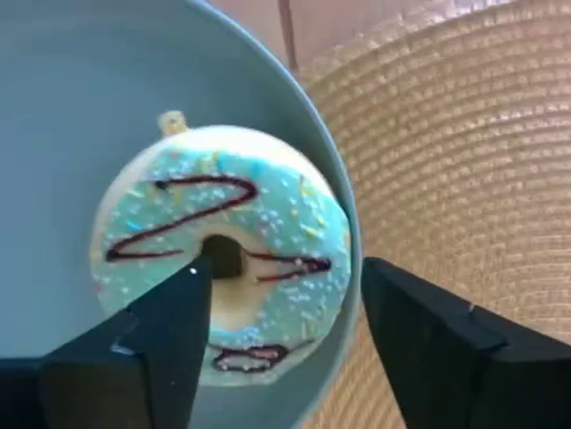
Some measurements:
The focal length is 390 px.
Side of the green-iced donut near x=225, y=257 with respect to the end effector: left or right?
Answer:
That's left.
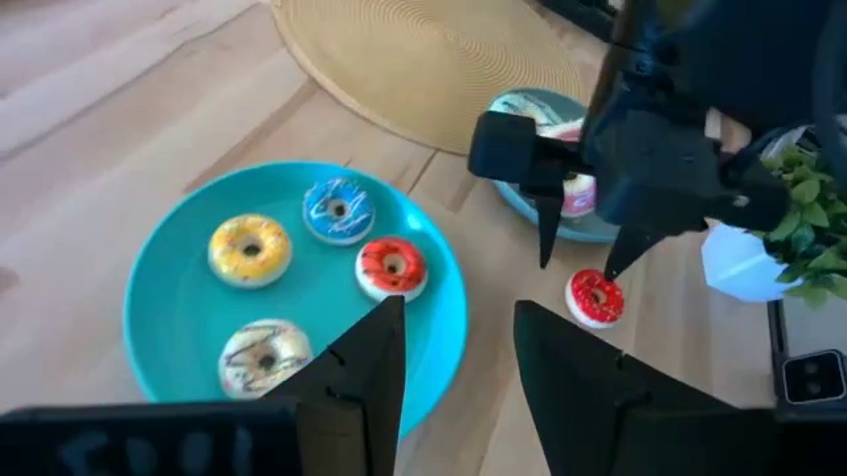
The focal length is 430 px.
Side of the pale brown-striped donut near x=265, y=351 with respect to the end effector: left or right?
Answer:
That's left.
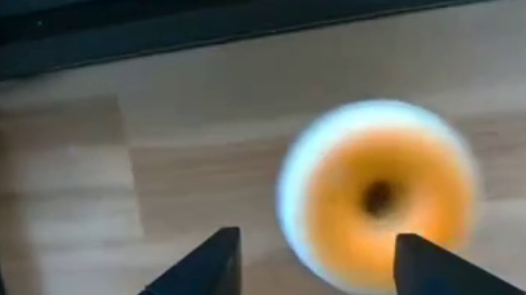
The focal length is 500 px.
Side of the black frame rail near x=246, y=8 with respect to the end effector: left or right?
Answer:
That's left.
